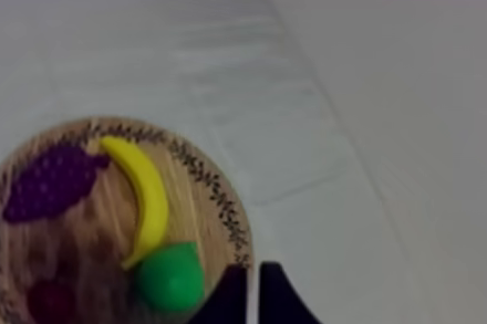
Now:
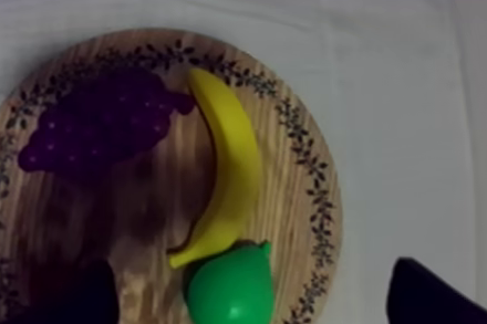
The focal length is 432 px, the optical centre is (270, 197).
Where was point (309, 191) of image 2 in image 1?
[211, 197]
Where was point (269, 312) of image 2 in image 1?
[198, 277]
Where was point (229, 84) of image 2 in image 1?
[130, 142]
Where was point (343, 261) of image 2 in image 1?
[259, 243]
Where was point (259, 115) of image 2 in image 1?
[157, 157]
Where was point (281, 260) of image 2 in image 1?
[206, 251]
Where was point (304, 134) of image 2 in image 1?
[194, 160]
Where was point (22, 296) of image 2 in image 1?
[23, 313]
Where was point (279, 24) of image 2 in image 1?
[155, 94]
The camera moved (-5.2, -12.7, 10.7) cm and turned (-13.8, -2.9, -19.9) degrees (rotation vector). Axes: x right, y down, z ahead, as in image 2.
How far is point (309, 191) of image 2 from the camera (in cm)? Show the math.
In image 1: (211, 197)
Lens distortion: small
Corrected for the turn = (211, 197) rotated by (13.8, 2.9, 19.9) degrees = (253, 76)
Shift in y = 76 - 191 = -115 px
Pixels from centre = 76 - 197 = -121 px
Depth = (focal length * move down - pixels from centre * move ahead) / shift = (432 * (-12.7) - (-121) * 10.7) / (-115) = (-5486.4 - (-1294.7)) / (-115) = -4191.7 / (-115) = 36.4 cm
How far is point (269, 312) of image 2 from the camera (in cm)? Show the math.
In image 1: (198, 277)
Lens distortion: small
Corrected for the turn = (198, 277) rotated by (13.8, 2.9, 19.9) degrees = (216, 149)
Shift in y = 149 - 312 = -163 px
Pixels from centre = 149 - 197 = -48 px
Depth = (focal length * move down - pixels from centre * move ahead) / shift = (432 * (-12.7) - (-48) * 10.7) / (-163) = (-5486.4 - (-513.6)) / (-163) = -4972.8 / (-163) = 30.5 cm
